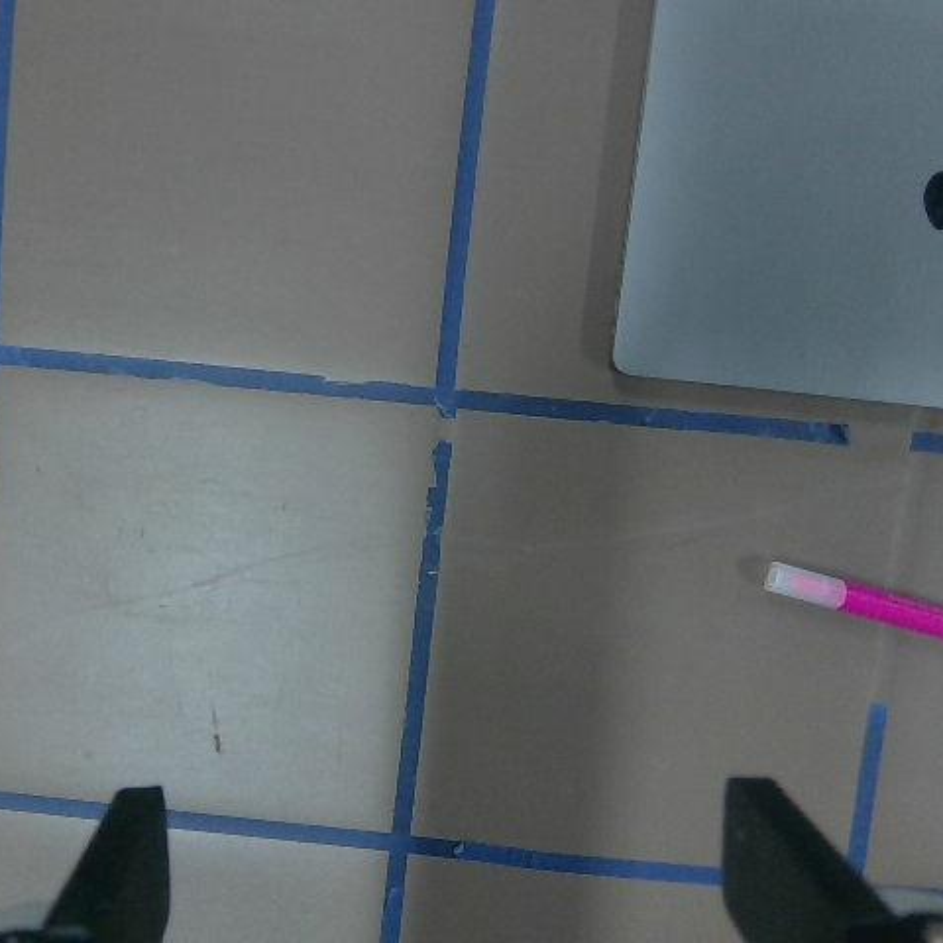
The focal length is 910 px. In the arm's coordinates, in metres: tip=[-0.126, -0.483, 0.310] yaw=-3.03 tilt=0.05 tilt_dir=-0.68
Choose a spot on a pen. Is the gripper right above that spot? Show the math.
Pen: at (788, 580)
Going straight down, the gripper lands at: (412, 540)
Error right in the image ≈ 0.191 m
Error up in the image ≈ -0.020 m
Image right, in the arm's axes = (cos(yaw), sin(yaw)) = (cos(-3.03), sin(-3.03)) = (-0.994, -0.111)
Image up, in the arm's axes = (-sin(yaw), cos(yaw)) = (0.111, -0.994)
Move = error right * image right + error up * image up = 0.191 * (-0.994, -0.111) + (-0.020) * (0.111, -0.994) = (-0.192, -0.001) m
Target = tip + move = (-0.126, -0.483) + (-0.192, -0.001) = (-0.318, -0.484) m
Length of the move = sqrt((-0.192)^2 + (-0.001)^2) = 0.192 m
Lined up (within 0.02 m)? 0.192 >= 0.02, so no
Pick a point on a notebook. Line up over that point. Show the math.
Notebook: at (810, 234)
Going straight down, the gripper lands at: (412, 540)
Error right in the image ≈ 0.196 m
Error up in the image ≈ 0.152 m
Image right, in the arm's axes = (cos(yaw), sin(yaw)) = (cos(-3.03), sin(-3.03)) = (-0.994, -0.111)
Image up, in the arm's axes = (-sin(yaw), cos(yaw)) = (0.111, -0.994)
Move = error right * image right + error up * image up = 0.196 * (-0.994, -0.111) + 0.152 * (0.111, -0.994) = (-0.178, -0.173) m
Target = tip + move = (-0.126, -0.483) + (-0.178, -0.173) = (-0.304, -0.656) m
Length of the move = sqrt((-0.178)^2 + (-0.173)^2) = 0.248 m
Lined up before the move (within 0.02 m)? 0.248 >= 0.02, so no
